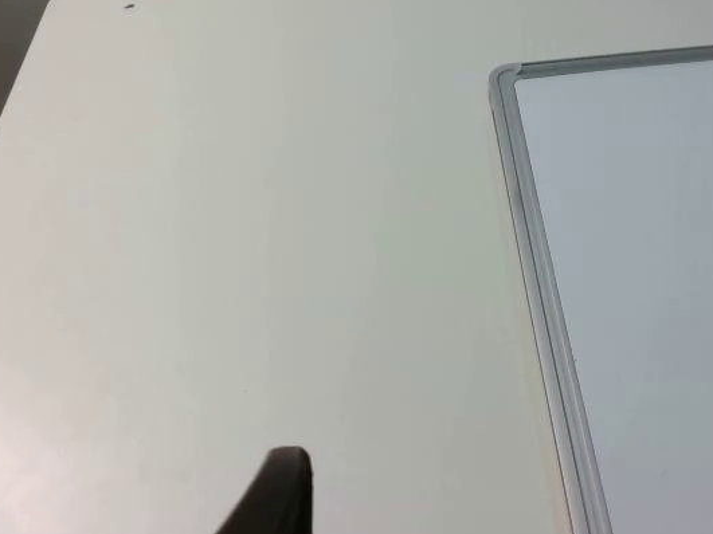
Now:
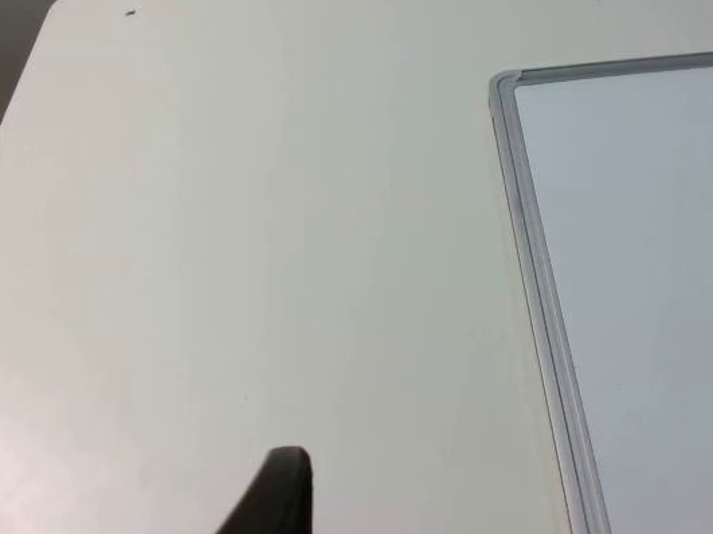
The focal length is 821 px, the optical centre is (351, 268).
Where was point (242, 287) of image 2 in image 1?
[241, 282]
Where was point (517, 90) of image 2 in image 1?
[517, 84]
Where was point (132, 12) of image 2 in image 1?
[131, 6]
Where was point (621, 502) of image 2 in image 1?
[621, 497]
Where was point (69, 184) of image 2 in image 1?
[67, 179]
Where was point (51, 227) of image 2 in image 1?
[50, 222]
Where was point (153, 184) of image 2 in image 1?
[152, 179]
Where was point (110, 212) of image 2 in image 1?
[109, 207]
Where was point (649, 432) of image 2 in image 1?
[649, 427]
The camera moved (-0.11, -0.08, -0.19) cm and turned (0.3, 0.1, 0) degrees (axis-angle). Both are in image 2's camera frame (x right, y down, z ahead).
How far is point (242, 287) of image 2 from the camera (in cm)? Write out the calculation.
Match in image 1: (241, 282)
Lens distortion: small
With the camera's turn undone = (241, 282) rotated by (-0.3, -0.1, 0) degrees = (240, 286)
Disparity in x = 240 - 242 = -2 px, too small to triangulate
Estimated depth: about 50.5 cm
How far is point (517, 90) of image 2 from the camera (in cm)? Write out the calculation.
Match in image 1: (517, 84)
Lens distortion: small
With the camera's turn undone = (517, 84) rotated by (-0.3, -0.1, 0) degrees = (515, 89)
Disparity in x = 515 - 517 = -2 px, too small to triangulate
Estimated depth: about 59.5 cm
